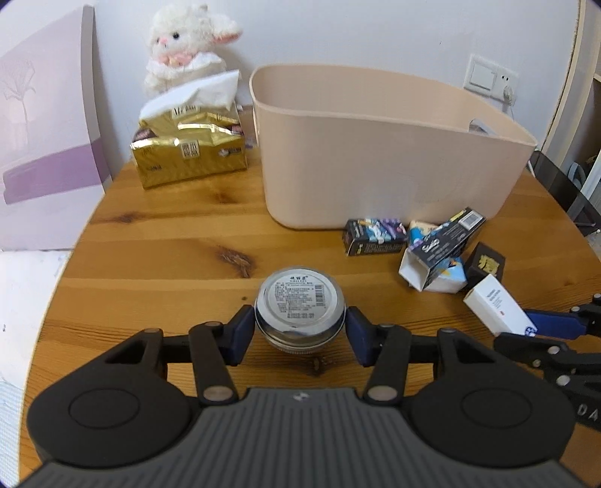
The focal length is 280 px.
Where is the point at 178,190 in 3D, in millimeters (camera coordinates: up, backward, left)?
(63, -304, 145)

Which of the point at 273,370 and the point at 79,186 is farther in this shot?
the point at 79,186

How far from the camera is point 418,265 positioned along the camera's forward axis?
184 millimetres

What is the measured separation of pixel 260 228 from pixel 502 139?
239mm

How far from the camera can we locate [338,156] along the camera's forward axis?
19.1 cm

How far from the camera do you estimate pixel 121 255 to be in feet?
0.763

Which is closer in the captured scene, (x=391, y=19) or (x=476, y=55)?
(x=391, y=19)

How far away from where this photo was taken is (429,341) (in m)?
0.093

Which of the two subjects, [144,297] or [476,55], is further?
[476,55]

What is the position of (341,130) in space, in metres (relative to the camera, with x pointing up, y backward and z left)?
(0.076, -0.174, -0.026)

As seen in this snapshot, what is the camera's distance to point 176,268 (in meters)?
0.227

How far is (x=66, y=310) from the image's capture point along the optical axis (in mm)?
184

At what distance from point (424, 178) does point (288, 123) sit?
11.9 centimetres

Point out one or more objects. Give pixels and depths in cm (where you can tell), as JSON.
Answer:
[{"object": "wooden table", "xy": [169, 255], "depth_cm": 23.6}, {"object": "round silver tin", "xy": [299, 306], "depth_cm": 14.2}, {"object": "white plush lamb", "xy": [188, 49], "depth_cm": 32.2}, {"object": "beige plastic bin", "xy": [376, 150], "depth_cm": 18.8}, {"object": "purple-white board", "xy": [45, 131]}, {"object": "dark printed box", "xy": [376, 237], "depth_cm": 23.0}]

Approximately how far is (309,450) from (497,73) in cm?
76.8

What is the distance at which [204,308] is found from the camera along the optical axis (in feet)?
0.664

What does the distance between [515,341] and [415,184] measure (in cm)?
14.5

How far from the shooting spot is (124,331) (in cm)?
18.1
